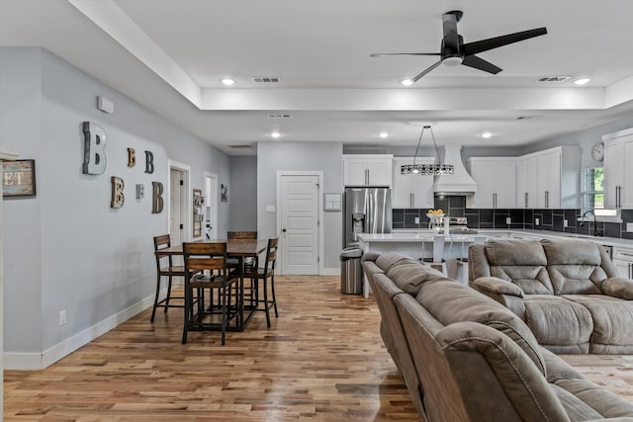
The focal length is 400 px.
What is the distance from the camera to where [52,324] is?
3338mm

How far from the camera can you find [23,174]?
3199 mm

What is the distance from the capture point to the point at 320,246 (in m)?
7.64

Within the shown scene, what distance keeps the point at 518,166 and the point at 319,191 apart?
4037 millimetres

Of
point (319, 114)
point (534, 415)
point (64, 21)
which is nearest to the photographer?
point (534, 415)

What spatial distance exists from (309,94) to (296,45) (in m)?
1.30

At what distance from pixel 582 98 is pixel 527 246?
243 centimetres

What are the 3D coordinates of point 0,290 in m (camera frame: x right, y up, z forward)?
(-1.16, -0.29, 1.45)

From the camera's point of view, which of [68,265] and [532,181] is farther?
[532,181]

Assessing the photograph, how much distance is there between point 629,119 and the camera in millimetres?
5543

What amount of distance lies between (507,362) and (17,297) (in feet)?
12.0

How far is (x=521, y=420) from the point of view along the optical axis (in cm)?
114

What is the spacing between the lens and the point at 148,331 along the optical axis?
4148mm

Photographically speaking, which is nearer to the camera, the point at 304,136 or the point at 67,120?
the point at 67,120

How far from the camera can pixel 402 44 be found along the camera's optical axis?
12.3 ft

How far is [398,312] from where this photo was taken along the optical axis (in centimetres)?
202

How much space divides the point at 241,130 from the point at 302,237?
2361 millimetres

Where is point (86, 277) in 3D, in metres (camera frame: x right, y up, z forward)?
(-2.20, -0.63, 3.79)

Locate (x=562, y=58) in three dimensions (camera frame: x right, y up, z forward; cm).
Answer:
(252, 156, 407)

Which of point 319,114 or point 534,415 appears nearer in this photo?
point 534,415

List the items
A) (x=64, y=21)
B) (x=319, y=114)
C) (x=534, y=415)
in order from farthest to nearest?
1. (x=319, y=114)
2. (x=64, y=21)
3. (x=534, y=415)

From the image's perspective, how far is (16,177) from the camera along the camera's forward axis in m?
3.20

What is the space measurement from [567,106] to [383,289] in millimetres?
4370
